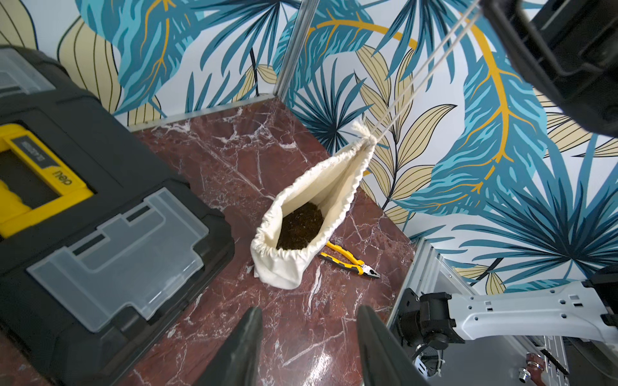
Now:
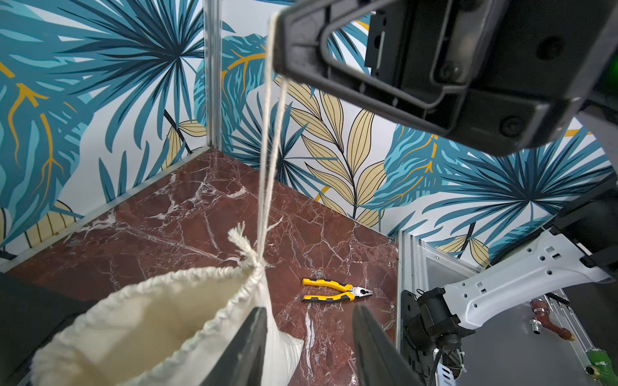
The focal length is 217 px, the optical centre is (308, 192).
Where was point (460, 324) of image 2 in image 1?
[454, 328]
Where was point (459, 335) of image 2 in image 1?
[448, 339]
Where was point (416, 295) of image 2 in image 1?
[418, 296]
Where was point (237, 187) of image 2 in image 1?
[289, 140]
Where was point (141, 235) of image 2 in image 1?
[206, 149]
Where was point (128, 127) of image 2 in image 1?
[220, 53]
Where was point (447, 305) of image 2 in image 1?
[448, 309]
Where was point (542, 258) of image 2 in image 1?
[562, 301]
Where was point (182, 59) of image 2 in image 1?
[281, 5]
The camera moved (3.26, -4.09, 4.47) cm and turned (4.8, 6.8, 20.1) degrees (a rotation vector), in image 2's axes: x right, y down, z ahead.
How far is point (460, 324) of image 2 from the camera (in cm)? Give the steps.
Match in image 1: (454, 328)
Lens distortion: small, but non-square pixels can throw off triangulation
Depth by eye ≈ 37.3 cm
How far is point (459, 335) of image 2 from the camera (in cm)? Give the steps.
Match in image 1: (448, 339)
Lens distortion: small, but non-square pixels can throw off triangulation
Depth by eye ≈ 38.8 cm
